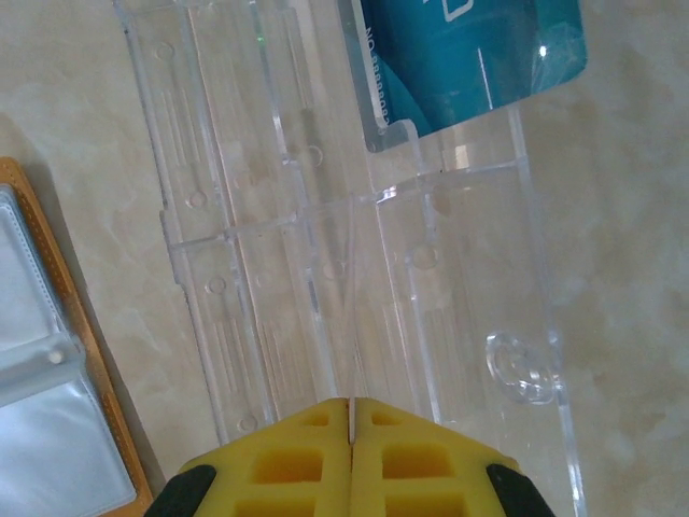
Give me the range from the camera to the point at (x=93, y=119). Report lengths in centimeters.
17.2 centimeters
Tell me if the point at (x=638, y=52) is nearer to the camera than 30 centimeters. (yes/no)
yes
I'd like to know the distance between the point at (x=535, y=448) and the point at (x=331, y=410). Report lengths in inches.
6.1 inches
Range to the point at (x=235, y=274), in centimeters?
18.0 centimeters
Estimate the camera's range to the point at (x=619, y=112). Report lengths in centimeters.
19.0 centimeters
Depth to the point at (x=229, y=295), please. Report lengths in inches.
7.1 inches
